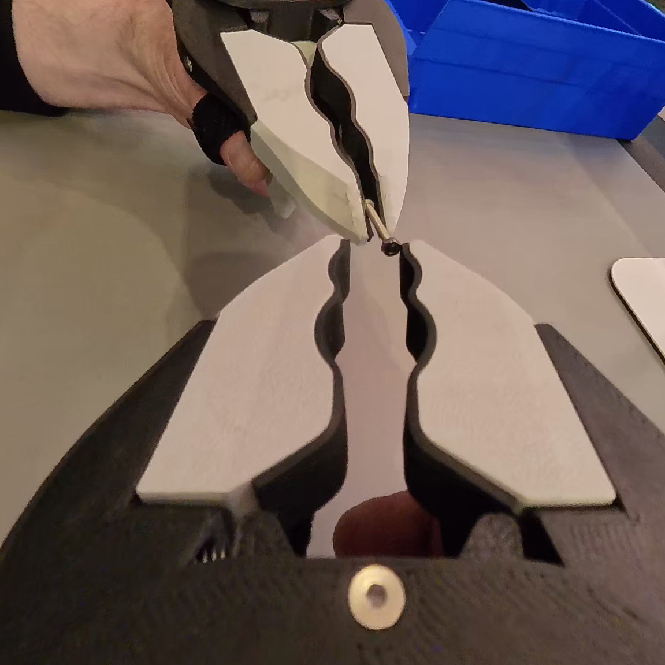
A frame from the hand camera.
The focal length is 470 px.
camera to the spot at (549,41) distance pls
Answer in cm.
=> About 32.9 centimeters
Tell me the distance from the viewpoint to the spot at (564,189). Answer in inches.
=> About 14.3 inches
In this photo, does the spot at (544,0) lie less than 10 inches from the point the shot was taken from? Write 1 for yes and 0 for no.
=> 0
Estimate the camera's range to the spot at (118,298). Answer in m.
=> About 0.230 meters
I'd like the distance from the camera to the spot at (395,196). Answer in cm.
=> About 16.2 centimeters
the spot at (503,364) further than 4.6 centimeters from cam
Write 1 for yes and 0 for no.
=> 1
